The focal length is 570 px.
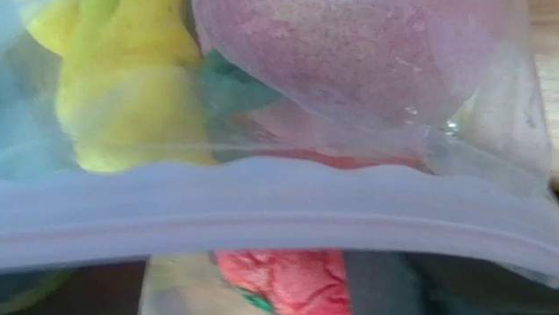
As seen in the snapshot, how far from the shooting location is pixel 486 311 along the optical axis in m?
0.061

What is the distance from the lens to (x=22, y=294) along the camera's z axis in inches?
2.87

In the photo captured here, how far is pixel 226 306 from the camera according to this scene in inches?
21.14

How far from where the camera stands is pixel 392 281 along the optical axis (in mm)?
97

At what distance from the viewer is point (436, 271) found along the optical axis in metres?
0.085

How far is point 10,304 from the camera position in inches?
2.61

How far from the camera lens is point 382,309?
0.342 feet

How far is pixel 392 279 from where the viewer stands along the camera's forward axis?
0.097 meters

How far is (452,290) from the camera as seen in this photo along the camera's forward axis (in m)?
0.074
